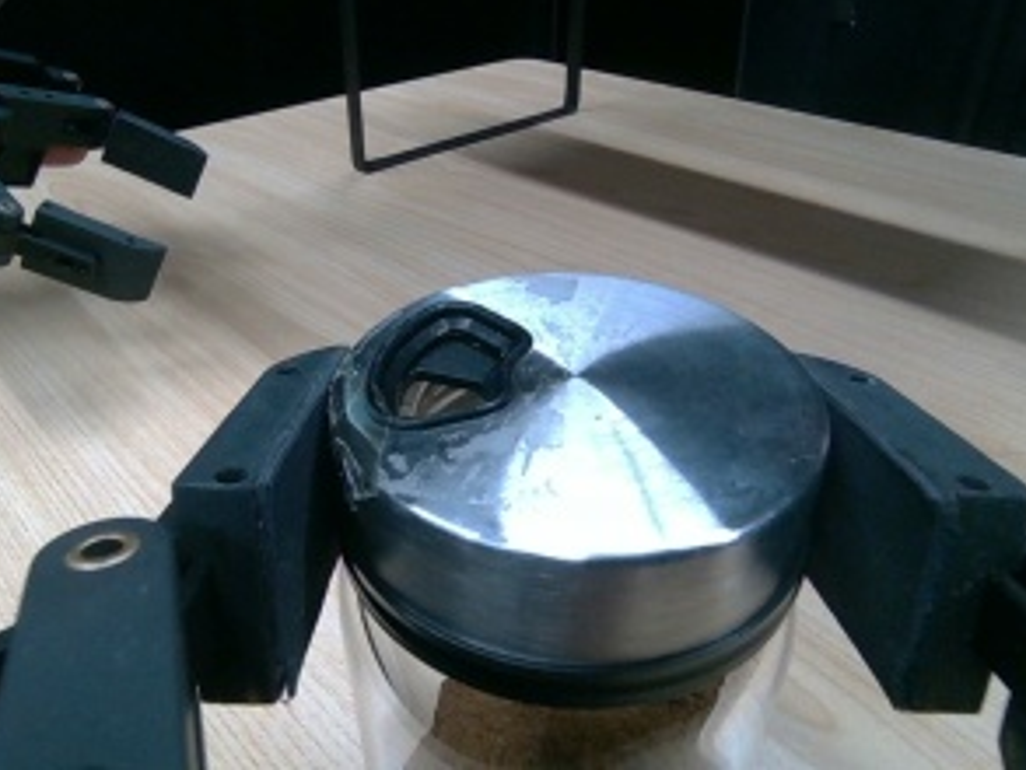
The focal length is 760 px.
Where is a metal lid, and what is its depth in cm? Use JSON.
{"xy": [583, 421], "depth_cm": 7.9}
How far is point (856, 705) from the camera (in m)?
0.152
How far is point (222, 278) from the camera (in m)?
0.333
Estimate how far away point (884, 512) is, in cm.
7.4
